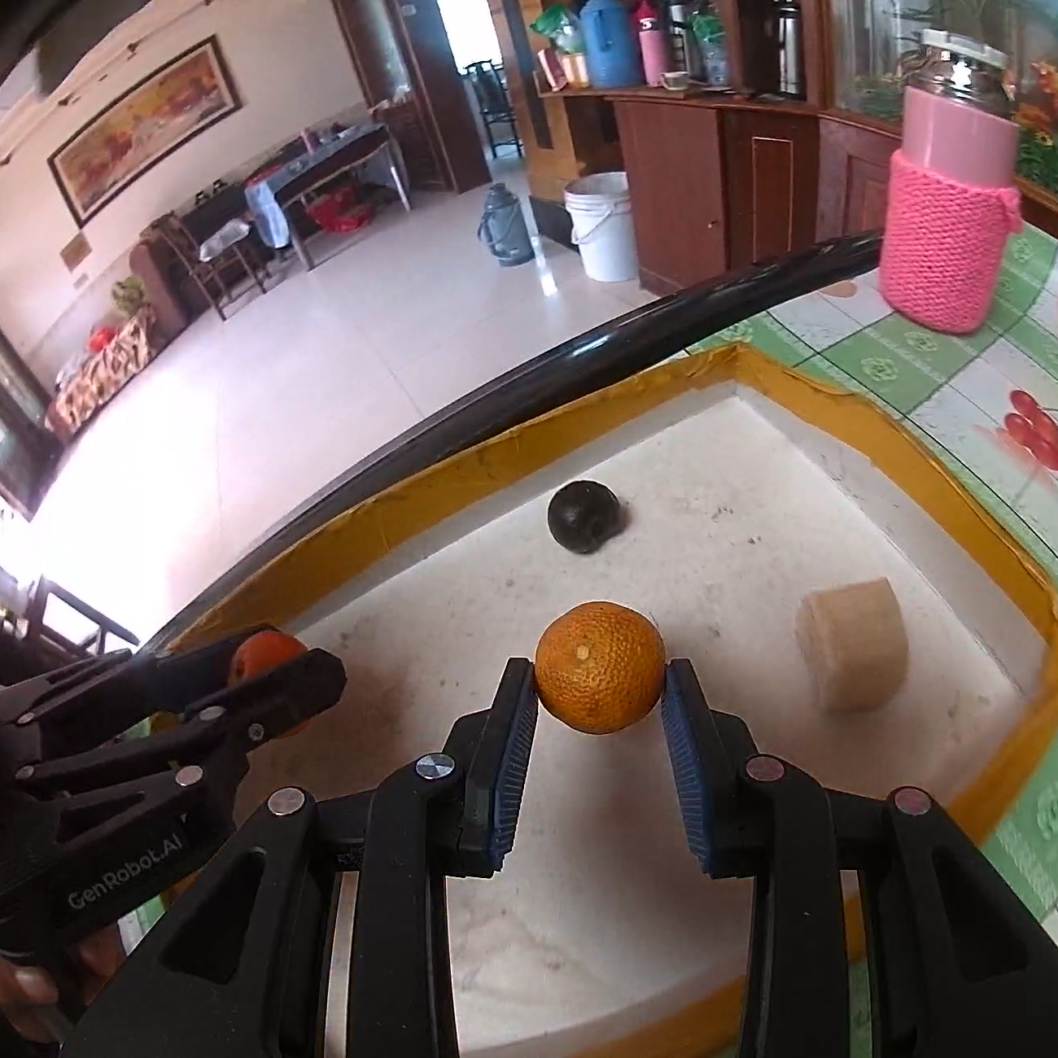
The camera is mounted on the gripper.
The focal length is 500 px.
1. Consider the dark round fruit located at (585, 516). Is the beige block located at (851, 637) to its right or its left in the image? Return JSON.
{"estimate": "right"}
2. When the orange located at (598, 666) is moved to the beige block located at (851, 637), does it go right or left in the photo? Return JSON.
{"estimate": "right"}
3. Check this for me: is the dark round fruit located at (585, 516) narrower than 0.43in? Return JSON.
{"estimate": false}
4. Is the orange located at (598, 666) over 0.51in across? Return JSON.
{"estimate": true}
